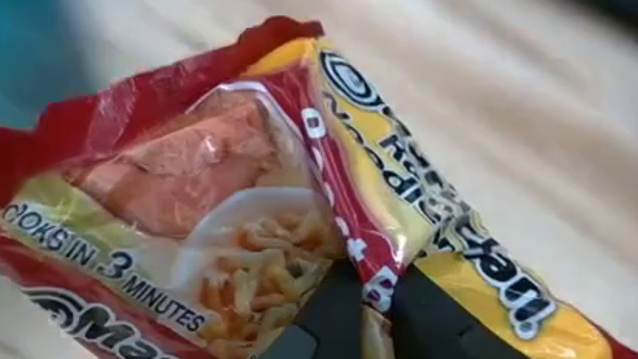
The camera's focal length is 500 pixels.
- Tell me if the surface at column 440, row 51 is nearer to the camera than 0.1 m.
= No
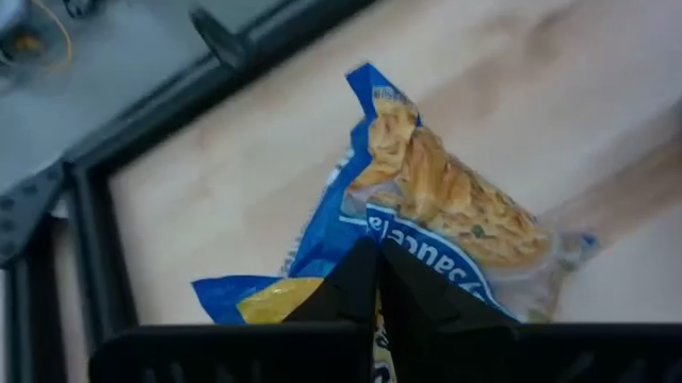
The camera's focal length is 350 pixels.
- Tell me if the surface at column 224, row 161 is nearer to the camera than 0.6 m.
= Yes
